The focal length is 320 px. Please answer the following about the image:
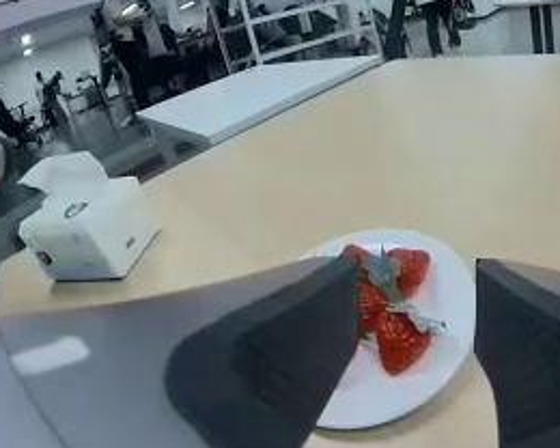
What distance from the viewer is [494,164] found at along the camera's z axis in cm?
28.4

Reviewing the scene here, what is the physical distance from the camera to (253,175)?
489 millimetres

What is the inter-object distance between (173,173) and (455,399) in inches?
21.77

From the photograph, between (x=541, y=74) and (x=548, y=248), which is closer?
(x=548, y=248)

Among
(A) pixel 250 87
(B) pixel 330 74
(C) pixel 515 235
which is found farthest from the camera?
(A) pixel 250 87

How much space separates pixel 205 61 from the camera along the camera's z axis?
12.060 ft

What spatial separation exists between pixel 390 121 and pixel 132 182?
362 millimetres

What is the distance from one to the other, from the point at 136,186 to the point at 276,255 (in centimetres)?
20.0

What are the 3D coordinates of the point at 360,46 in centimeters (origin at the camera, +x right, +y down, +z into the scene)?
(96.3, -235.9, 389.2)

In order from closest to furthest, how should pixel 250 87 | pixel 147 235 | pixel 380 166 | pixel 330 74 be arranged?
pixel 380 166 < pixel 147 235 < pixel 330 74 < pixel 250 87

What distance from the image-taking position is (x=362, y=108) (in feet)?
1.850

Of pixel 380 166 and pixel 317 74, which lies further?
pixel 317 74

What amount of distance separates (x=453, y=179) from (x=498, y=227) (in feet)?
0.284

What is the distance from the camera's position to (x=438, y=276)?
0.702 ft

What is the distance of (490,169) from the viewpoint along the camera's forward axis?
0.283 meters

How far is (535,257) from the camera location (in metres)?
0.190

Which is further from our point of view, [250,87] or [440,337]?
[250,87]

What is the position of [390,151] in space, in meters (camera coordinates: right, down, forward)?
(0.136, -0.087, 0.394)

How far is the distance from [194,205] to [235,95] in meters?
0.625

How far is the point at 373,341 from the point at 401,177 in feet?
0.646

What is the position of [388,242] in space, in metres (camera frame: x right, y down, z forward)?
(0.082, 0.017, 0.255)

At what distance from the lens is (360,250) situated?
23.9 cm

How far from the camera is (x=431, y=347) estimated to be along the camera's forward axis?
181 mm
